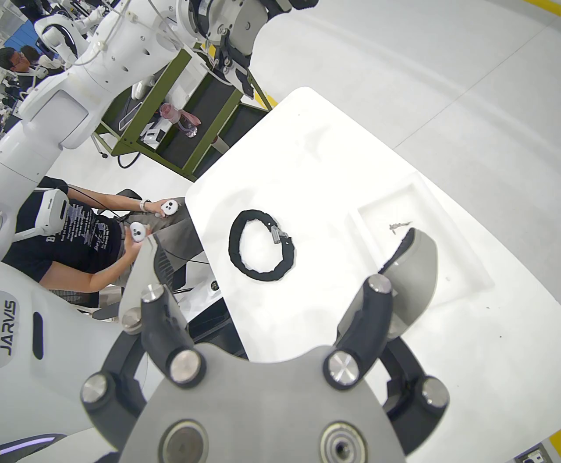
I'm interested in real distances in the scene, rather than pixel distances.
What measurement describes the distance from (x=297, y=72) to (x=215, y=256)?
5.199 feet

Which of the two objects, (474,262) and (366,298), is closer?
(366,298)

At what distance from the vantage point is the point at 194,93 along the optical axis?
1.261 m

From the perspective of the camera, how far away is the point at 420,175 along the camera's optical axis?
45.9 centimetres

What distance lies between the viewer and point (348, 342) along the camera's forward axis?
66 millimetres

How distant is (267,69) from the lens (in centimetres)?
171.6

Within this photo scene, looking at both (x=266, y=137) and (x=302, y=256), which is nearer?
(x=302, y=256)

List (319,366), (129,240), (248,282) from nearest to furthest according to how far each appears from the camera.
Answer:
(319,366) < (248,282) < (129,240)

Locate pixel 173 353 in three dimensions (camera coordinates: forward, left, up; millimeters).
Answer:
(63, 30, -40)

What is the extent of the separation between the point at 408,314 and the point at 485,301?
0.453 metres

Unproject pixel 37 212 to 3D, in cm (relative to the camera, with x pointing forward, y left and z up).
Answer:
(66.6, 78.9, 3.2)

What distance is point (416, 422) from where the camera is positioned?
5.6cm

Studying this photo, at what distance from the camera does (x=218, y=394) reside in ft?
0.171

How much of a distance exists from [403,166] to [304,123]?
0.320 meters

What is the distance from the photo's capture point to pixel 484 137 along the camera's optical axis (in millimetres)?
936

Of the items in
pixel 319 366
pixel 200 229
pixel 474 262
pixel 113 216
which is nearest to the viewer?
pixel 319 366

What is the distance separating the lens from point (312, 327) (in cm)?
48.2

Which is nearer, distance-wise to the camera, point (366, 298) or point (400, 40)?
point (366, 298)

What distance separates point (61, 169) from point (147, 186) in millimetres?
2323

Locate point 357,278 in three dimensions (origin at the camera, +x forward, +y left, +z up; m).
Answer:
(0.468, -0.197, -0.127)

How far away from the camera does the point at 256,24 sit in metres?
0.266

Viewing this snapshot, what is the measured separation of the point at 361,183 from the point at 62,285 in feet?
3.376

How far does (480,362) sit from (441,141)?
1.079 metres
